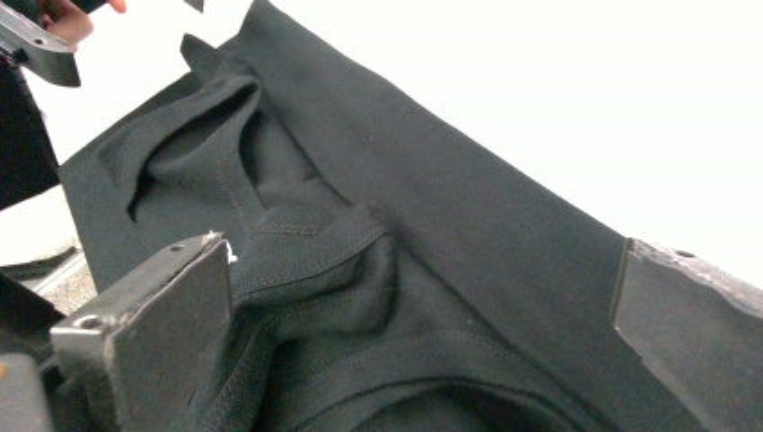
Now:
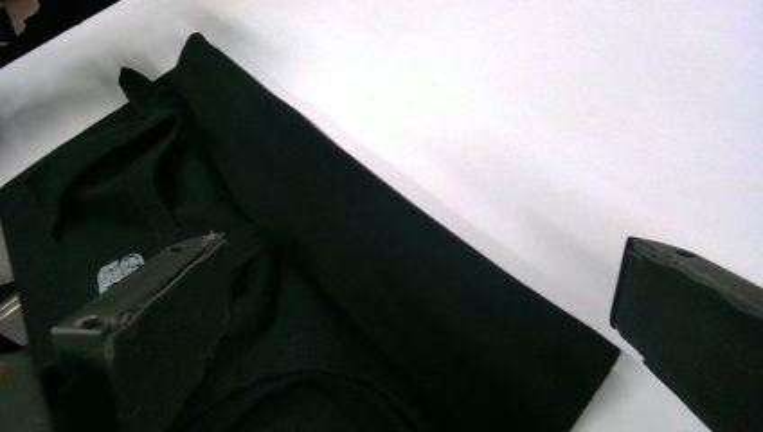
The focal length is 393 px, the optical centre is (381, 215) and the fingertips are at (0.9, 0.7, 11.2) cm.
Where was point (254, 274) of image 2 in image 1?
[372, 261]
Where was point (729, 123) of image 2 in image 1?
out of view
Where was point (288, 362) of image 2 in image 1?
[419, 364]
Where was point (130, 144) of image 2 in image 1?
[209, 113]
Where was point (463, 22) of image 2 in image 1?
out of view
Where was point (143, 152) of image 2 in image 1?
[222, 122]
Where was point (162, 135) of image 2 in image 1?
[242, 104]
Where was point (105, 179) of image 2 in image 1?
[183, 151]
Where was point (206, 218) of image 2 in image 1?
[297, 197]
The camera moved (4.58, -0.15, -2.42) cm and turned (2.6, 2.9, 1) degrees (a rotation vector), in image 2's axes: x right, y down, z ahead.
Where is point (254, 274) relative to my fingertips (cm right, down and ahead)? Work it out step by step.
Same point in image 1: (372, 261)
Lens distortion: small
Without the rotation = (372, 261) rotated by (-2.6, -2.9, -1) degrees = (353, 280)
Disparity in x = 353 − 254 = 99 px
Pixels from centre = 353 − 381 = -28 px
Depth = (focal length × move right − pixels from centre × move ahead) / disparity = (393 × 4.58 − (-28) × (-2.42)) / 99 = (1799.94 − 67.76) / 99 = 1732.18 / 99 = 17.5 cm
Right of the camera = (x − centre x) × depth / focal length = (254 − 381) × 17.5 / 393 = -5.7 cm
Down from the camera = (y − centre y) × depth / focal length = (274 − 215) × 17.5 / 393 = 2.6 cm
Offset = (right, down, depth) − fingertips = (-5.7, 2.6, 17.5) − (0.9, 0.7, 11.2) = (-6.6, 1.9, 6.3) cm
Between the fingers? no
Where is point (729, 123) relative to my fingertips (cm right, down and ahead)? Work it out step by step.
Same point in image 1: out of view, so can't triangulate
Depth by eye ≈ 19.0 cm
Right of the camera ≈ 17.0 cm
Down from the camera ≈ -4.5 cm
Offset = (right, down, depth) − fingertips = (17.0, -4.5, 19.0) − (0.9, 0.7, 11.2) = (16.1, -5.2, 7.8) cm
Between the fingers? no
